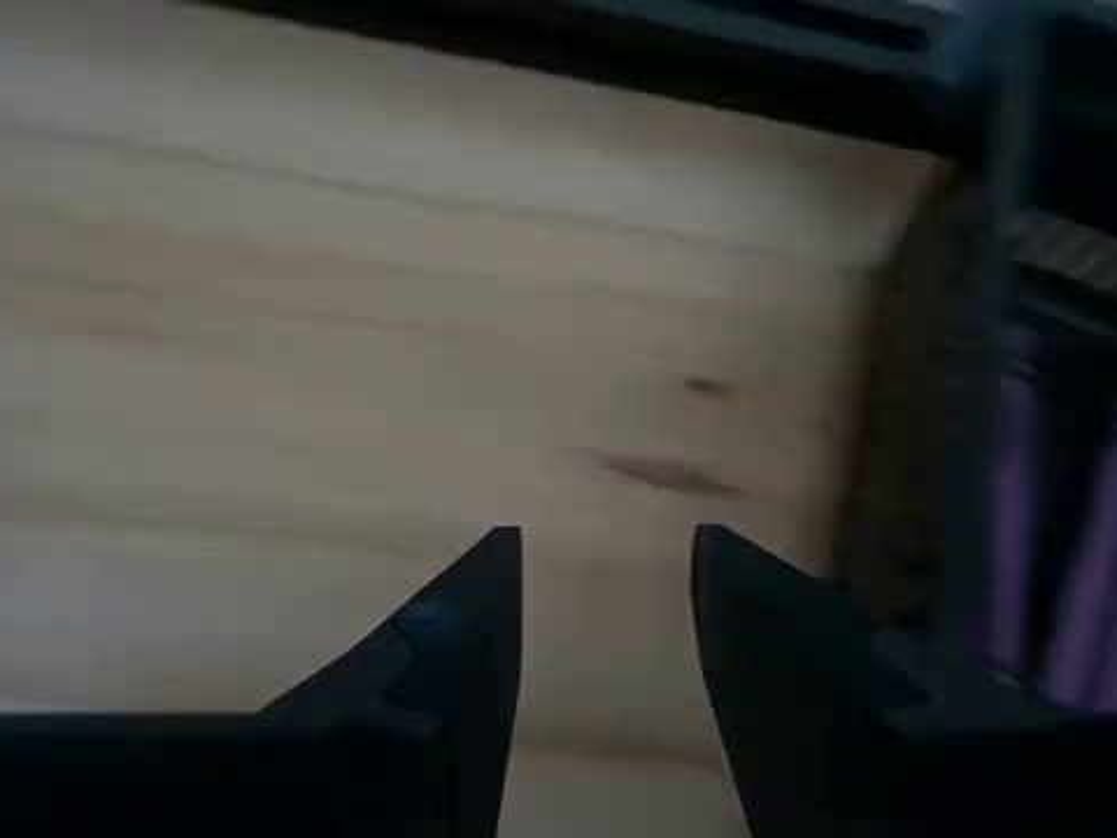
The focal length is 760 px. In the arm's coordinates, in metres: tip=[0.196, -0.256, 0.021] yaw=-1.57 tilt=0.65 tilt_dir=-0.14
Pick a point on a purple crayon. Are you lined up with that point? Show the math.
Purple crayon: at (1097, 571)
Going straight down, the gripper lands at: (582, 569)
Offset right in the image ~ 0.105 m
Offset up in the image ~ 0.001 m
Image right, in the arm's axes = (cos(yaw), sin(yaw)) = (cos(-1.57), sin(-1.57)) = (0.001, -1.000)
Image up, in the arm's axes = (-sin(yaw), cos(yaw)) = (1.000, 0.001)
Move = offset right * image right + offset up * image up = 0.105 * (0.001, -1.000) + 0.001 * (1.000, 0.001) = (0.001, -0.105) m
Target = tip + move = (0.196, -0.256) + (0.001, -0.105) = (0.197, -0.361) m
Length of the move = sqrt(0.001**2 + (-0.105)**2) = 0.105 m
Lined up (within 0.02 m)? 0.105 >= 0.02, so no
